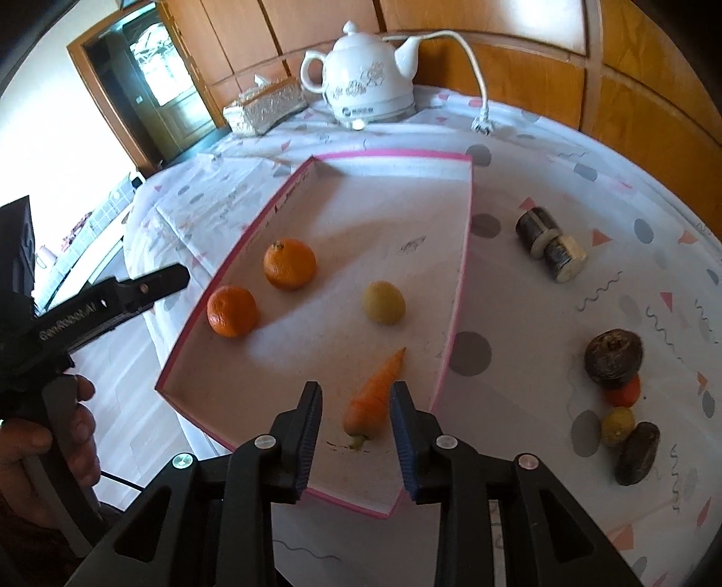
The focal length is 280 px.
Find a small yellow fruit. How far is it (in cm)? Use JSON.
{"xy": [384, 303], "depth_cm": 17.4}
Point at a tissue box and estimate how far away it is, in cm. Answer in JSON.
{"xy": [266, 109], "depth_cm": 48.2}
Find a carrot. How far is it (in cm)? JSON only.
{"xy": [375, 393], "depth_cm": 15.1}
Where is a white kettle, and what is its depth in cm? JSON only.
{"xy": [370, 77], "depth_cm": 31.1}
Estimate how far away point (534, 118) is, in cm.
28.1
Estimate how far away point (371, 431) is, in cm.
14.4
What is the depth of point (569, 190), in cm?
22.0
